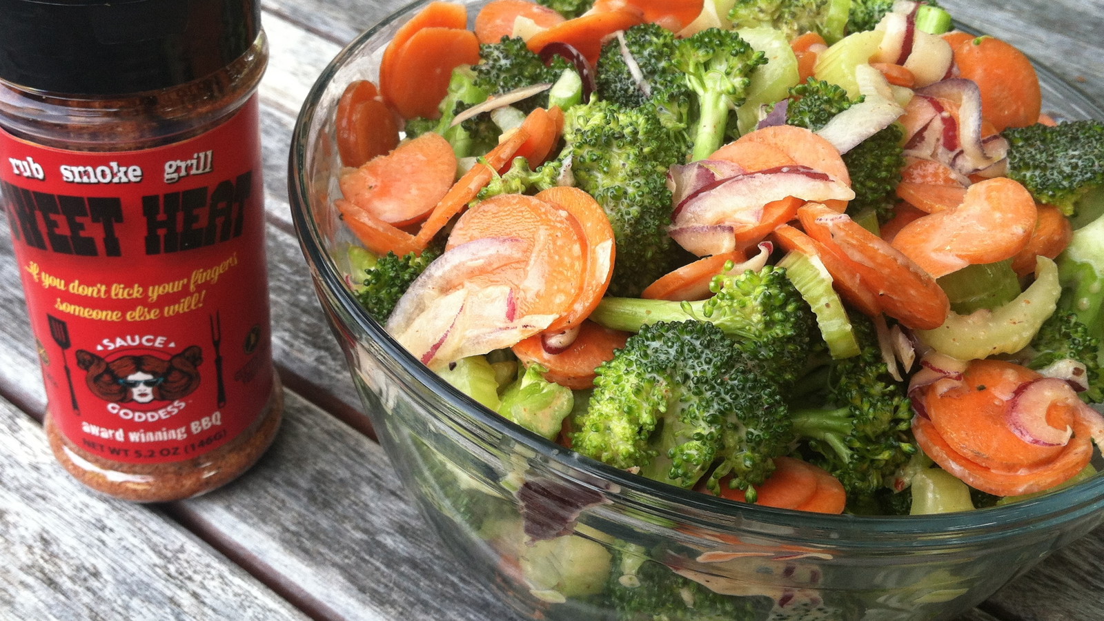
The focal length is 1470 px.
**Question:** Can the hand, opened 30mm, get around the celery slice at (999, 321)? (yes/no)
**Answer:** Yes.

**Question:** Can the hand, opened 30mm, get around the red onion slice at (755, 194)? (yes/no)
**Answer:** Yes.

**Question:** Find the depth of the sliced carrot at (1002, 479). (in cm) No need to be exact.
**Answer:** 31cm, roughly.

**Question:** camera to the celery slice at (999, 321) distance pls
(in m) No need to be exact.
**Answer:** Approximately 0.33m.

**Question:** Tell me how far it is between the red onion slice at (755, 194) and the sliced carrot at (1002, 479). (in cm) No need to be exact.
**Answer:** Close to 8cm.

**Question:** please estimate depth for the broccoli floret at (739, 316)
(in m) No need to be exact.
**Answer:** It's roughly 0.32m from the lens.

